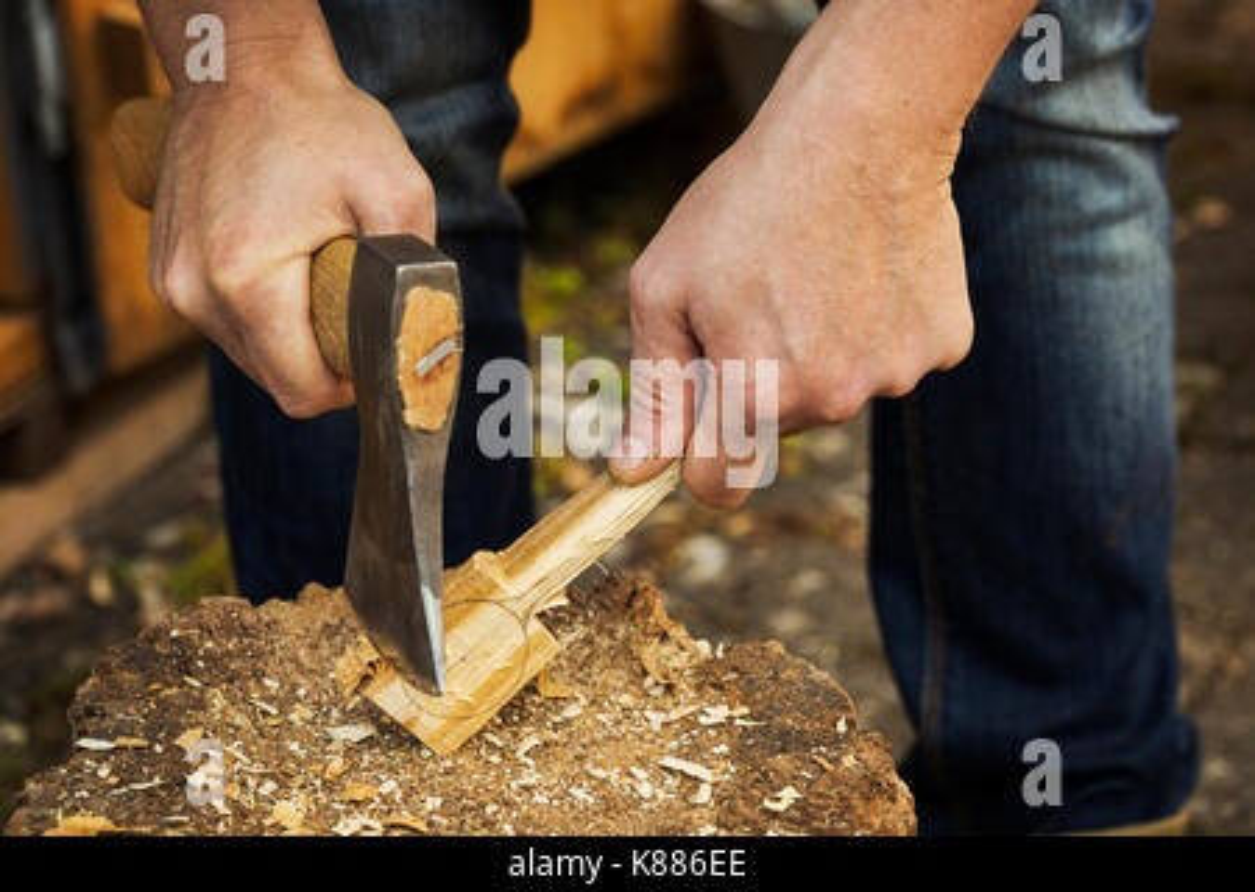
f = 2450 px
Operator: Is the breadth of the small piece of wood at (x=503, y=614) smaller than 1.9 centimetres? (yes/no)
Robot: No
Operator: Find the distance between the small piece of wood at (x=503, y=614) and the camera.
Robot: Approximately 90.1 centimetres
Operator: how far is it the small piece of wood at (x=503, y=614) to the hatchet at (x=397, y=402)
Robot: Approximately 11.1 centimetres
